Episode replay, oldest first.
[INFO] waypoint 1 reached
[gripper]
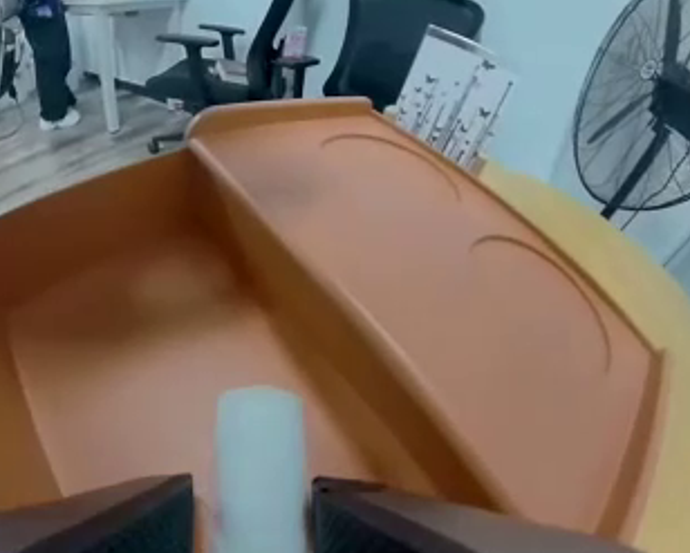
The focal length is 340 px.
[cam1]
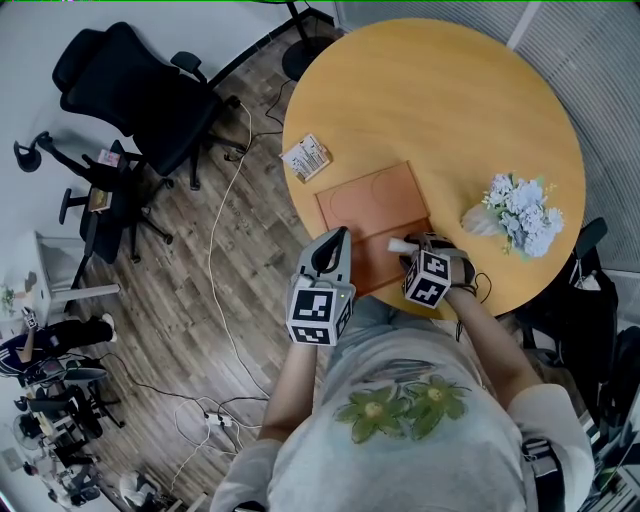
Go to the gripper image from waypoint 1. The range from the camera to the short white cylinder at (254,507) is 8.5 centimeters.
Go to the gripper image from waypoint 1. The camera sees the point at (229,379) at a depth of 14.4 centimeters.
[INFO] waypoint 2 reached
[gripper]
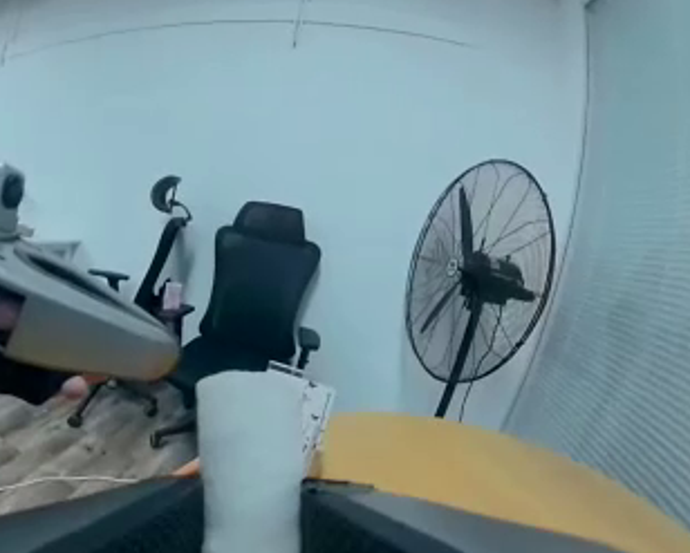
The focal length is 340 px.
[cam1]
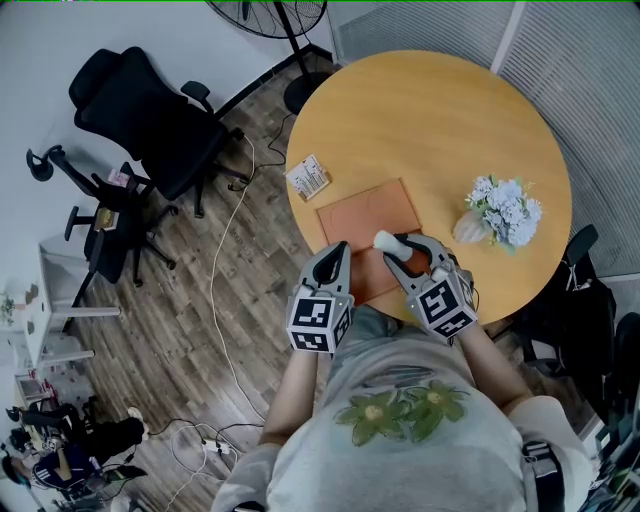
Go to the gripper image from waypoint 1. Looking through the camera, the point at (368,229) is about 15.3 centimeters away.
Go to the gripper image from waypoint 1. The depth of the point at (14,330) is 11.9 centimeters.
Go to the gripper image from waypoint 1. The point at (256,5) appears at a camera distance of 149.1 centimeters.
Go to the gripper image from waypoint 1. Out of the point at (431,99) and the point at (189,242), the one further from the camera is the point at (431,99).
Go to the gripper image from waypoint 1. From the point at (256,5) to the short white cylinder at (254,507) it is 208.6 centimeters.
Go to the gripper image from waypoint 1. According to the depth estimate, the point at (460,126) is 30.4 centimeters from the camera.
